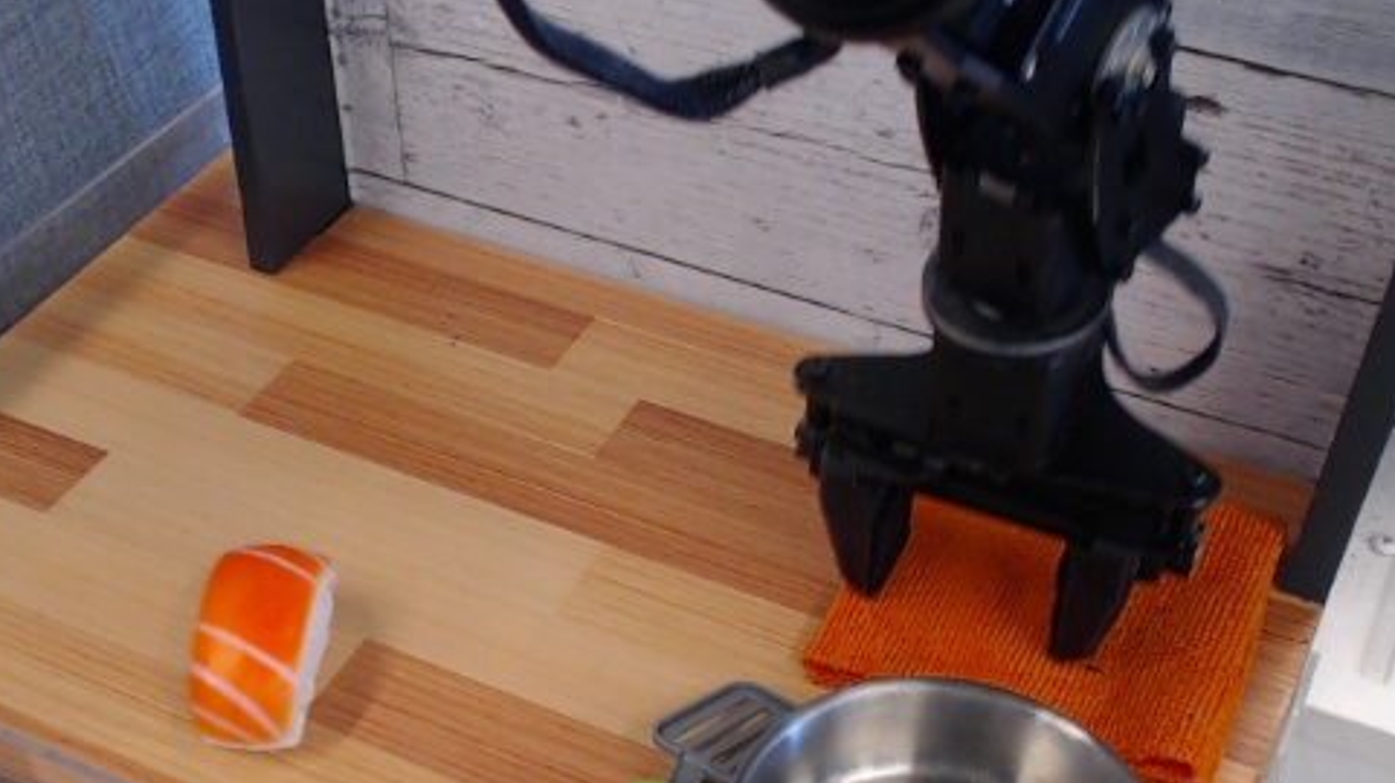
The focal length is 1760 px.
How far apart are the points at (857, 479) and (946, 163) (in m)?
0.098
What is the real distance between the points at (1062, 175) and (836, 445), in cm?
10.4
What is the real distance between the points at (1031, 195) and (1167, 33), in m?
0.039
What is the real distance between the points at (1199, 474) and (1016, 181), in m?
0.092
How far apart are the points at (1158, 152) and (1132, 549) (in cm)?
9.9
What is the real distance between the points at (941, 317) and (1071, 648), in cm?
10.9
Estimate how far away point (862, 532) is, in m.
0.447
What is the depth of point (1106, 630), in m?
0.433
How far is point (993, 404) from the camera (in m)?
0.395
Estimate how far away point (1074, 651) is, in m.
0.444
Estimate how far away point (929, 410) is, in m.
0.419
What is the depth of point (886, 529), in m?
0.456
